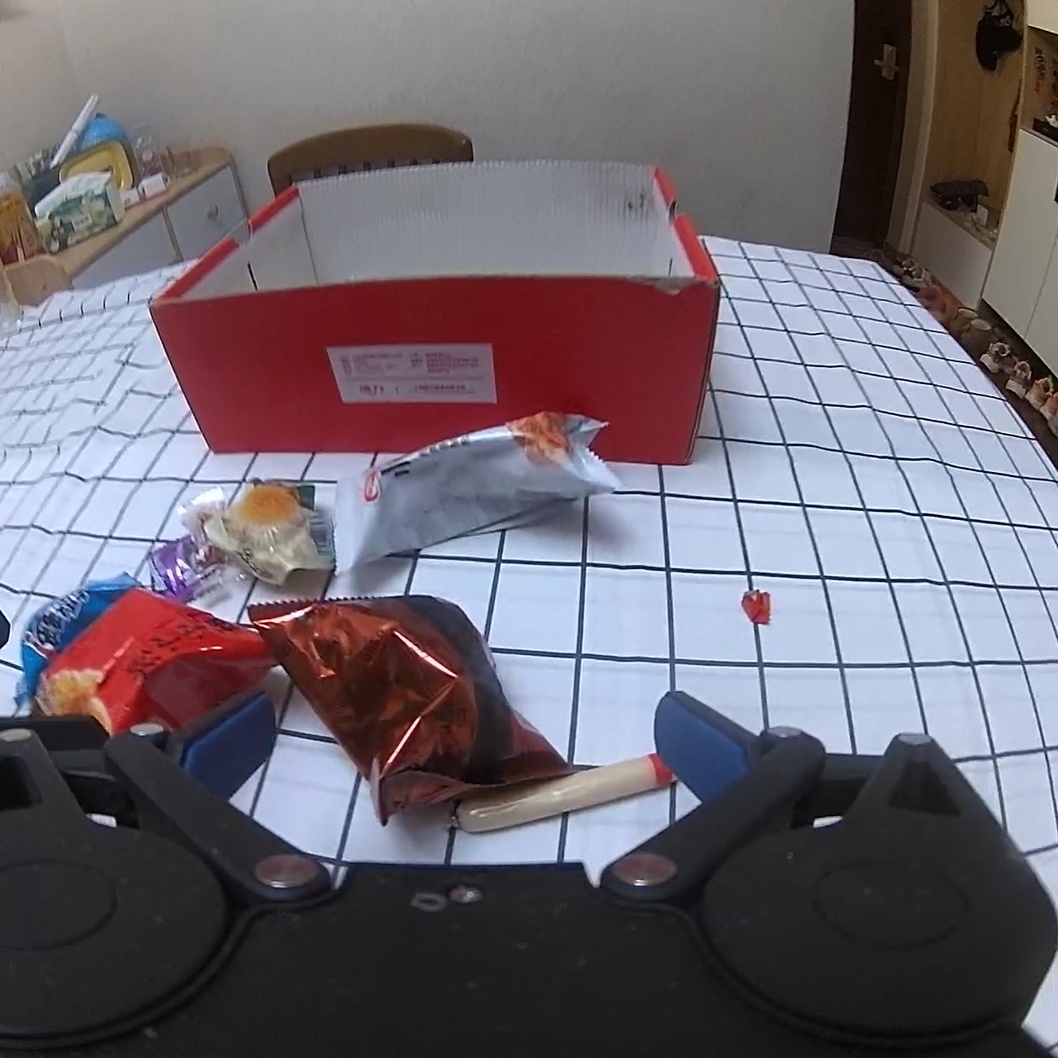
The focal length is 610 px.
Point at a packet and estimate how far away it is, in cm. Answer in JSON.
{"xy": [469, 483], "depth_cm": 25.8}
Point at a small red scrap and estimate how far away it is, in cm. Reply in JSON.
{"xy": [754, 601], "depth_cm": 23.4}
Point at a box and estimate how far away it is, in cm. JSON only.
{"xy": [388, 310], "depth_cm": 24.8}
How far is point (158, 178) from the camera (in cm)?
86.0
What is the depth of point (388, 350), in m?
0.267
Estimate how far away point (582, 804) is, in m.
0.191
